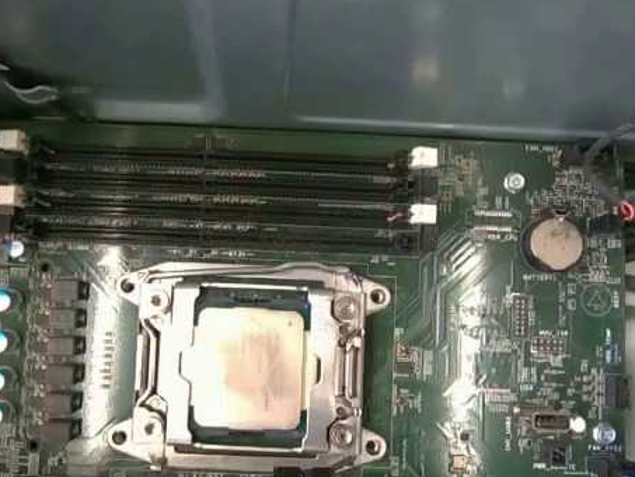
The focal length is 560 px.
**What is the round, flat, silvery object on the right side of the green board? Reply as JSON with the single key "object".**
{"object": "coin cell battery"}

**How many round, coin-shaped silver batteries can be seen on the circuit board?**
One

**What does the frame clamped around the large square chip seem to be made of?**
Metal

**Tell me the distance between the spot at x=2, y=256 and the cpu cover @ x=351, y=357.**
13.4 cm

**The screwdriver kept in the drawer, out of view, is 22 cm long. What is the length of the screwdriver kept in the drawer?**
22 cm

